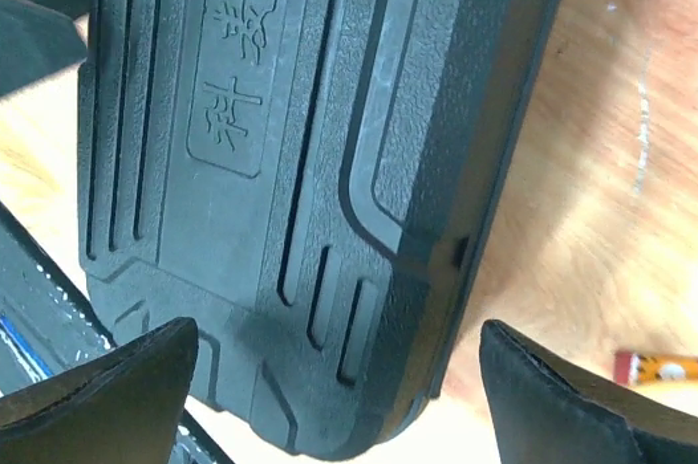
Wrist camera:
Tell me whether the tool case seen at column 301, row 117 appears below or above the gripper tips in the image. In the image, the tool case seen at column 301, row 117 is above the gripper tips.
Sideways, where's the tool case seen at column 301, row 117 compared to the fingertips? 0.8 cm left, roughly.
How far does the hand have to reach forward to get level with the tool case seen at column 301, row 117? Something like 3.4 cm.
